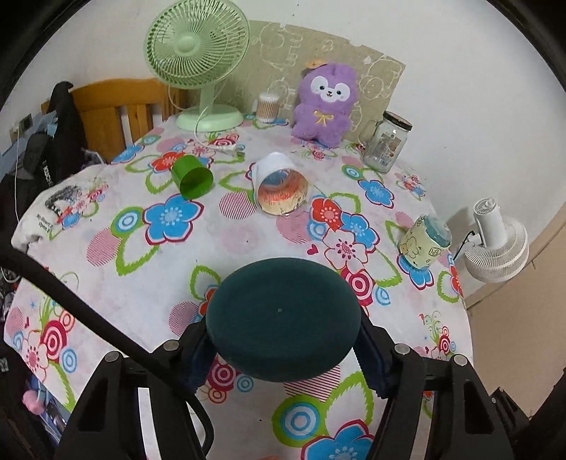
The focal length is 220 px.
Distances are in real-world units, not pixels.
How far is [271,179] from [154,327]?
0.902ft

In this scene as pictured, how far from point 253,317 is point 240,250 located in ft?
0.602

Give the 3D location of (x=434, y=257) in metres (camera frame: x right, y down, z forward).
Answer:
(0.219, 0.016, 0.266)

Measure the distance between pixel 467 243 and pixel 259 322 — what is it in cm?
78.6

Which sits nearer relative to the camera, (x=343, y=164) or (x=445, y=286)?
(x=445, y=286)

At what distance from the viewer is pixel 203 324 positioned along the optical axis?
0.089 metres

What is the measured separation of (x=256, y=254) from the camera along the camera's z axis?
0.838 ft

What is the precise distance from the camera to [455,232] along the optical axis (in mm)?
716

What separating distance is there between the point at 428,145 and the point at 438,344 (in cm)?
56.7

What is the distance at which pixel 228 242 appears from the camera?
0.846 ft

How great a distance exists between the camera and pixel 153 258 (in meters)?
0.222

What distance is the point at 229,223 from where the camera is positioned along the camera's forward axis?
276 mm

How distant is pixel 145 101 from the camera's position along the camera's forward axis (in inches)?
18.14

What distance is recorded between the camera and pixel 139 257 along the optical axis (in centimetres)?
21.8

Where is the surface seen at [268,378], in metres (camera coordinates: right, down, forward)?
(-0.007, 0.051, 0.074)

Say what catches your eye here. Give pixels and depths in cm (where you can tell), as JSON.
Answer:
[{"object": "green fan", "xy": [198, 60]}, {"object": "pale patterned cup", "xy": [424, 244], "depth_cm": 26.3}, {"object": "green cup", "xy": [193, 177], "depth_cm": 29.0}, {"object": "floral tablecloth", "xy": [159, 269], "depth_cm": 21.6}, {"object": "clear cup", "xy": [279, 188]}, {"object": "dark teal cup", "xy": [283, 318], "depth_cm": 7.6}]

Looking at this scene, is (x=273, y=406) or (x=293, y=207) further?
(x=293, y=207)

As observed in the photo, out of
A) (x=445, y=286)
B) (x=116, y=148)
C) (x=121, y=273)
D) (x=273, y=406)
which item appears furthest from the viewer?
(x=116, y=148)
